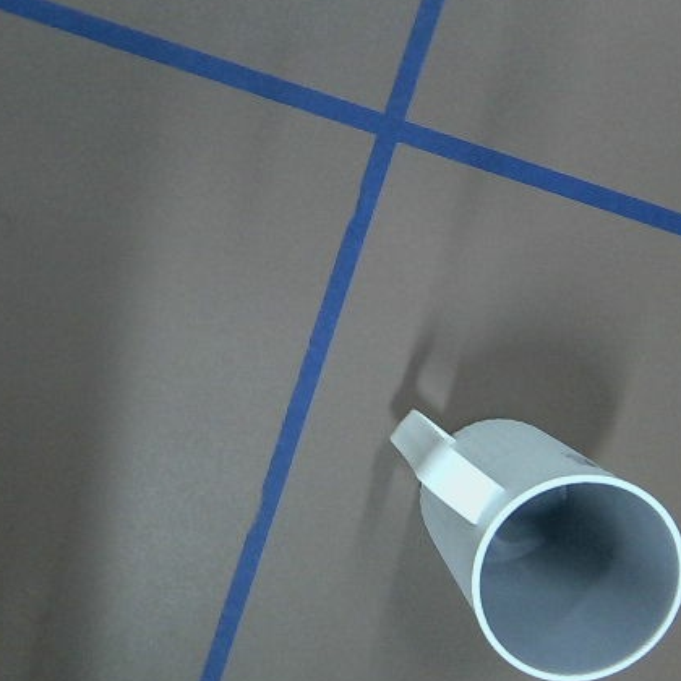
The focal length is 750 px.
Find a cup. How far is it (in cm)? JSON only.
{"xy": [565, 556], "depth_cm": 35.8}
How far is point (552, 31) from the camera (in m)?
0.34
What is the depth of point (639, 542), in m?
0.31
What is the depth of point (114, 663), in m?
0.38
